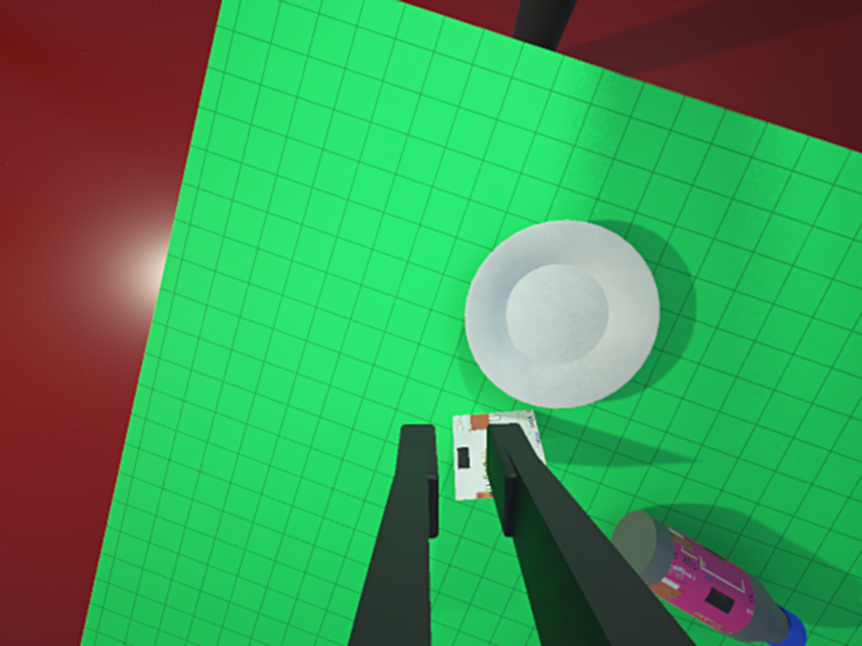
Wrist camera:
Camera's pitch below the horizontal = 80°
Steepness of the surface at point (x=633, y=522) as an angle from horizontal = 90°
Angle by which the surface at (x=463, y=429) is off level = 60°
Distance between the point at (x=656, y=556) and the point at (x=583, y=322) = 0.18 metres
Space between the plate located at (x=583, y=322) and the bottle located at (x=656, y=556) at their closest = 0.10 metres
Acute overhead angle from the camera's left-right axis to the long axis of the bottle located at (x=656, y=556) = 30°
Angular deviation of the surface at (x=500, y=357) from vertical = 68°
